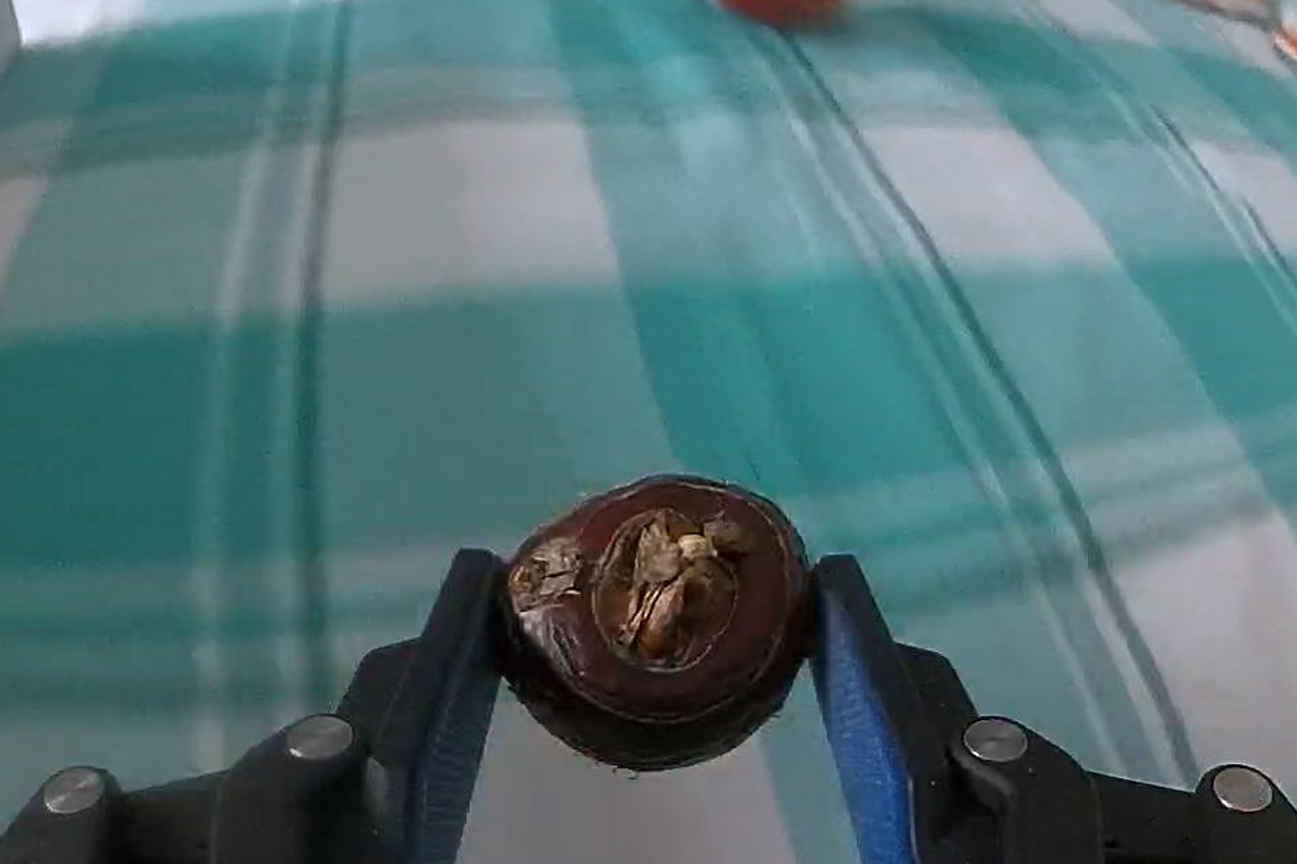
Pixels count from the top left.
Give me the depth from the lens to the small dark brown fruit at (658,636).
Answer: 0.097 metres from the camera.
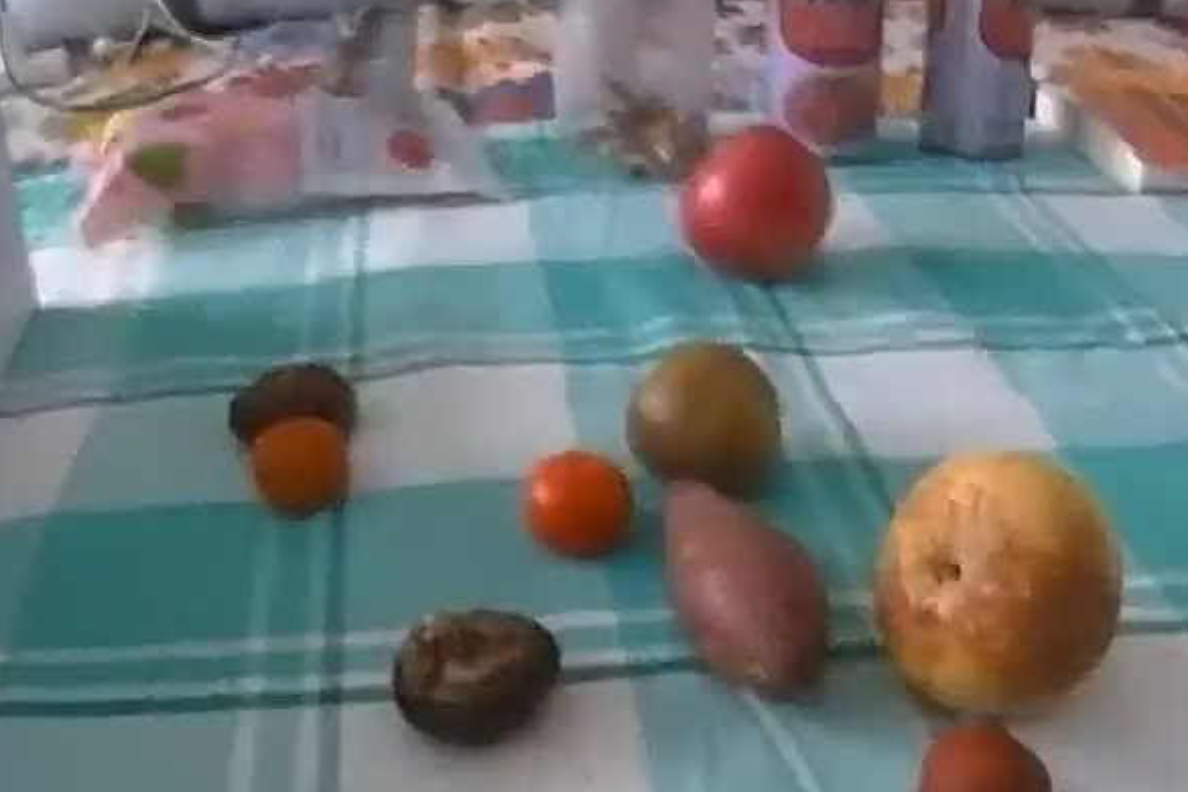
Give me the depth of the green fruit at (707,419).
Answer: 0.371 metres from the camera.
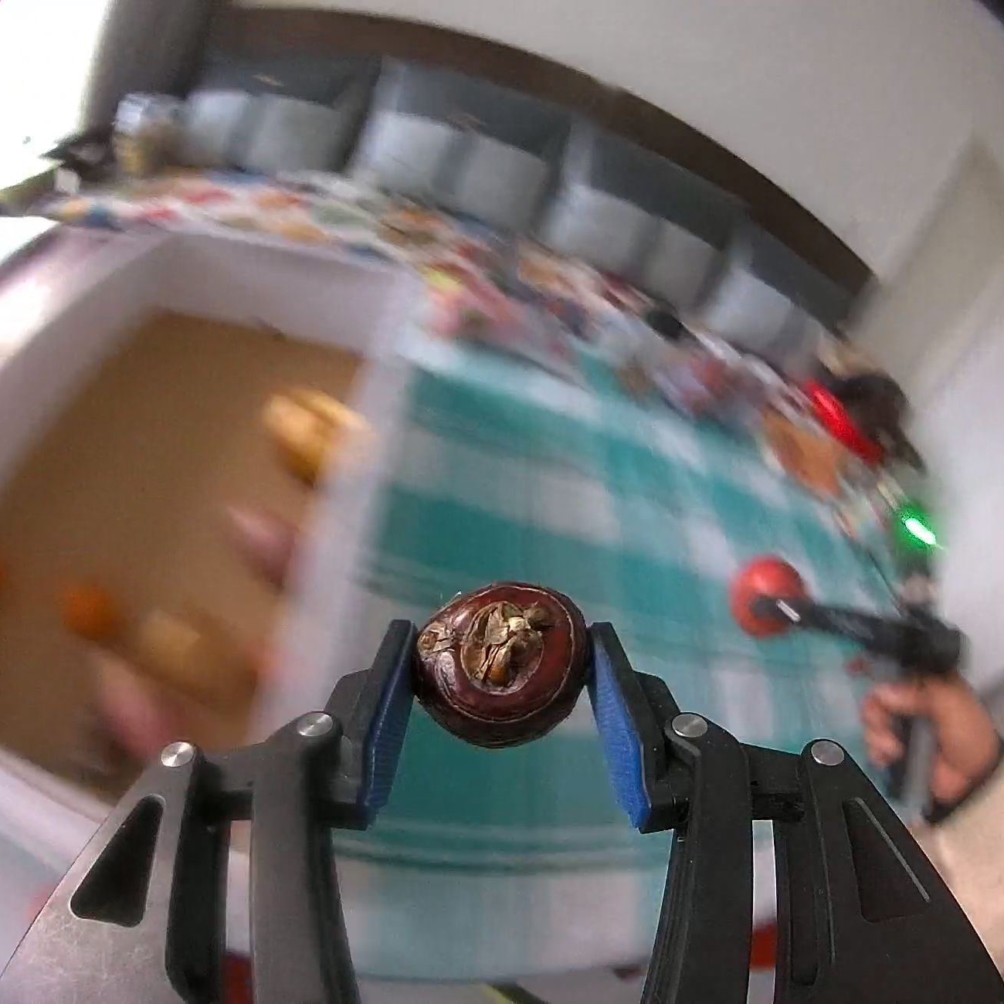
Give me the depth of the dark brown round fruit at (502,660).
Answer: 0.103 metres from the camera.
